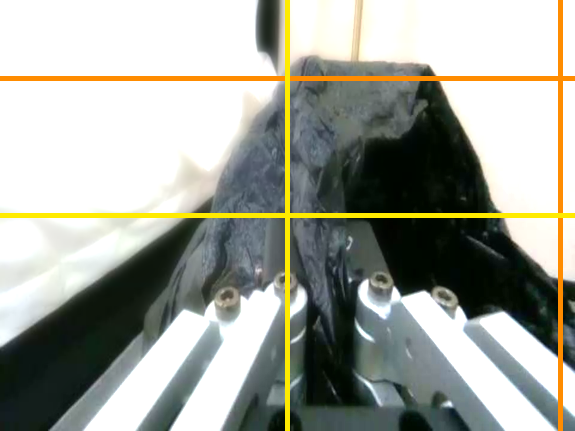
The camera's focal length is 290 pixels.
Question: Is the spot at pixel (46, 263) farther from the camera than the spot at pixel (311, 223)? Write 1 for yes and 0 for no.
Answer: 1

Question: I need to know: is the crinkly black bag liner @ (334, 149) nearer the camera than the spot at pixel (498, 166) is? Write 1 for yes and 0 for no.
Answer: 1

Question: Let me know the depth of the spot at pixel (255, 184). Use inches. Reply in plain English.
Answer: It's roughly 5.3 inches from the lens.

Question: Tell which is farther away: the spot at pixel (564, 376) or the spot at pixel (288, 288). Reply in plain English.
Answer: That would be the spot at pixel (288, 288).

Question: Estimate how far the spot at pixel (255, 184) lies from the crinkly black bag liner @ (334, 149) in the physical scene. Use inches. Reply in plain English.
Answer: About 1.5 inches.

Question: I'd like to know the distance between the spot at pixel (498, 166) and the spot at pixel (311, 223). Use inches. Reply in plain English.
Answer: About 39.1 inches apart.

